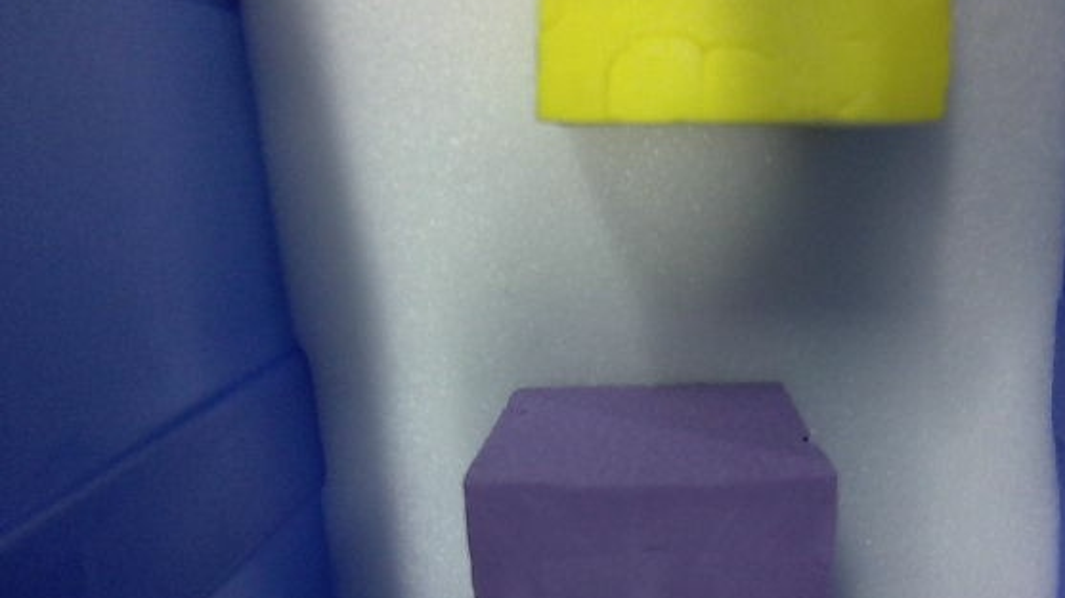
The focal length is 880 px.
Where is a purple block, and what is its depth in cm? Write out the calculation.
Position in the image: (651, 585)
Edges: (475, 595), (834, 584)
Size in the image = sqrt((834 - 475)^2 + (595 - 584)^2) = 359 px
Actual size: about 5.9 cm
Depth = focal length * actual size / size in the image = 880 * 5.9 / 359 = 14.5 cm
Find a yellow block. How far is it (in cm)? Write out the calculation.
Position in the image: (746, 14)
Edges: (538, 16), (949, 16)
Size in the image = 949 - 538 = 411 px
Actual size: about 5.8 cm
Depth = focal length * actual size / size in the image = 880 * 5.8 / 411 = 12.4 cm
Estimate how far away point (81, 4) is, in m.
0.14
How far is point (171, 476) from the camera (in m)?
0.15
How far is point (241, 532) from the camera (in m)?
0.17
